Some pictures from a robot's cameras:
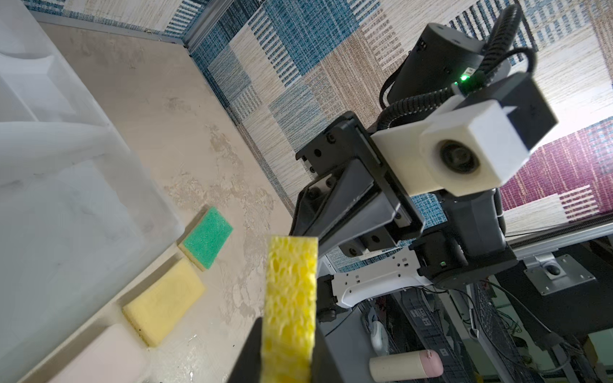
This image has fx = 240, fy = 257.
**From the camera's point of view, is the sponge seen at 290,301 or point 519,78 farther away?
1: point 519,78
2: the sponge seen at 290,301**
1

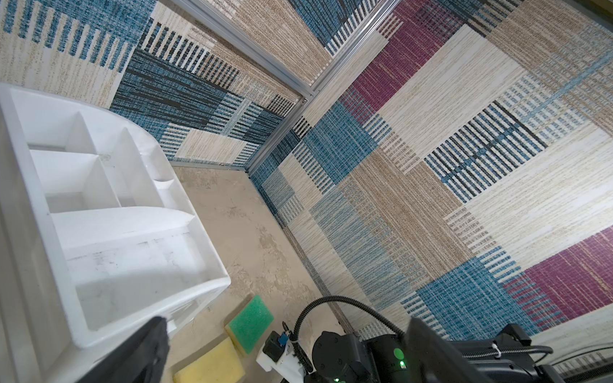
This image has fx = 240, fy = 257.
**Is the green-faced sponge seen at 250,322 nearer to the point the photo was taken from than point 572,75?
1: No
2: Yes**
2

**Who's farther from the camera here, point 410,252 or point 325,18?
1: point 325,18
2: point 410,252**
2

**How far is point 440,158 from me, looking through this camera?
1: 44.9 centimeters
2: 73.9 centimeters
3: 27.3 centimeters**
2

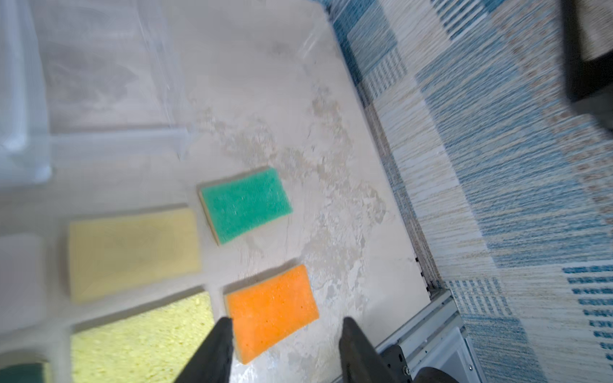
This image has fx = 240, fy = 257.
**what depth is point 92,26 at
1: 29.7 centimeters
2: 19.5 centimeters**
1

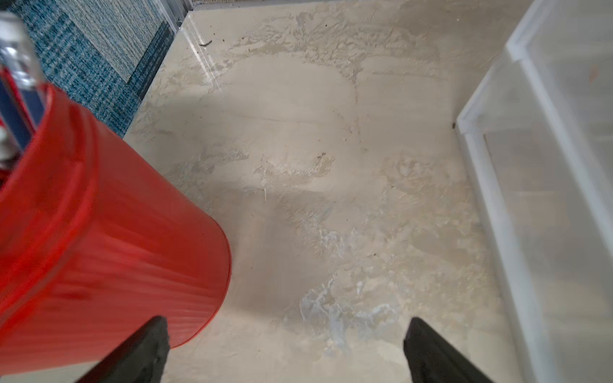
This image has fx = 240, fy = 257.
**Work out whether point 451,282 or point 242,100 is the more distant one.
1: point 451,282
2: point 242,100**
2

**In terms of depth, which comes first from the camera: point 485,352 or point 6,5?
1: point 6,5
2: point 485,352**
2

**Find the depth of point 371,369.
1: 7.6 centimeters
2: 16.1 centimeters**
2

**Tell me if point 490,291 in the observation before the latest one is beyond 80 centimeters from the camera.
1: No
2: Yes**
1

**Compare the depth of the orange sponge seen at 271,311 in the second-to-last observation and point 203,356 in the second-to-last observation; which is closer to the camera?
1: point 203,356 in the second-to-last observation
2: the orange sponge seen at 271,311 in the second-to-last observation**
1

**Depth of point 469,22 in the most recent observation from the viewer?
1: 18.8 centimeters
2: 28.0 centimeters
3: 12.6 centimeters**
2

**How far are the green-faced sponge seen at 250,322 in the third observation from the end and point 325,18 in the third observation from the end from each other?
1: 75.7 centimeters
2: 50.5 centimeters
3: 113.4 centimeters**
1

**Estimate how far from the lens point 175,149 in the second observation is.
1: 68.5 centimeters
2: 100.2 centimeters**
1

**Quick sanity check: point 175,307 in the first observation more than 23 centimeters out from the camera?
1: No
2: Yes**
2

